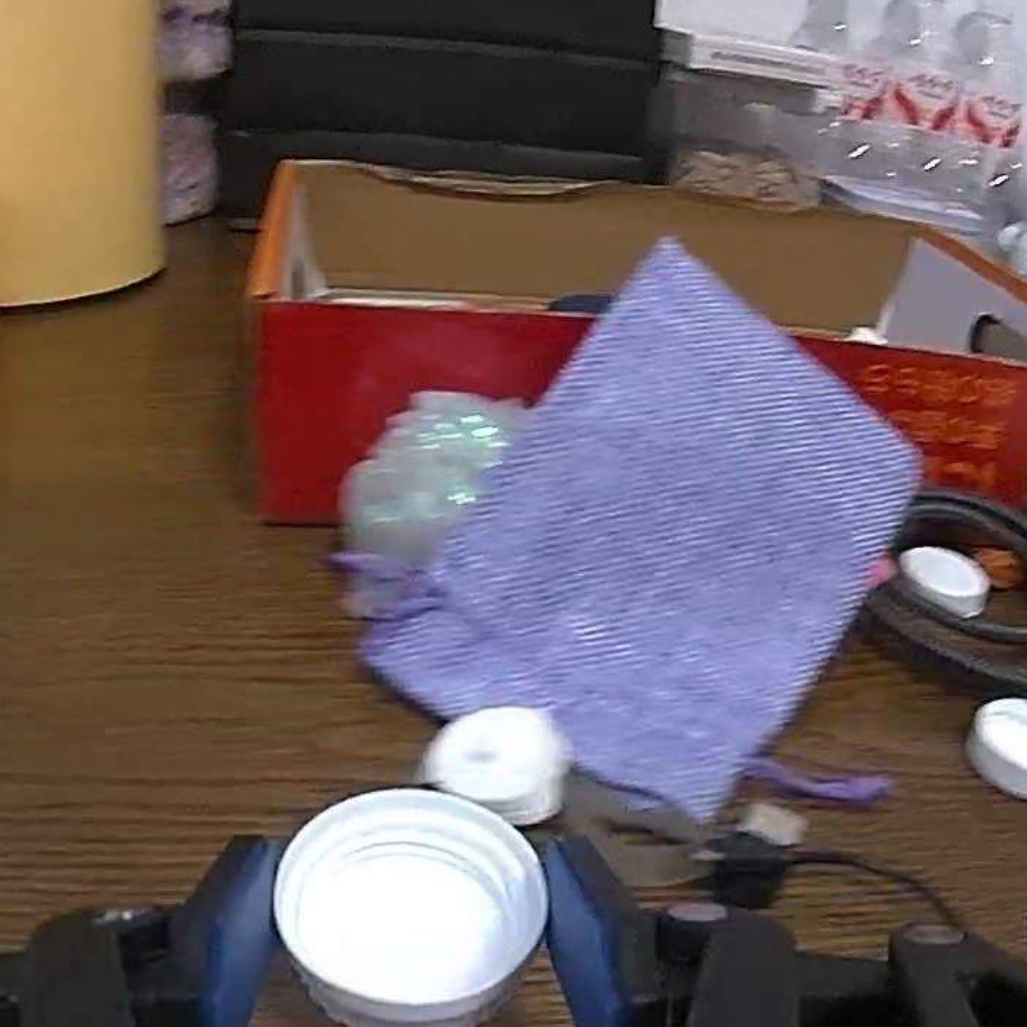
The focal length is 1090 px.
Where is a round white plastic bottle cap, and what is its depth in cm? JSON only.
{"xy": [494, 756], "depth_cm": 22.6}
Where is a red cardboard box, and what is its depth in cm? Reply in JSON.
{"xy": [997, 373], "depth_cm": 30.6}
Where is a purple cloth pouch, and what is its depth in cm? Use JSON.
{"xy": [665, 558], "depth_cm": 26.2}
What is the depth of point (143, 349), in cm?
45.0
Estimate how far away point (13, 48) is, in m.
0.43
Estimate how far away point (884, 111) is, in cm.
66.2
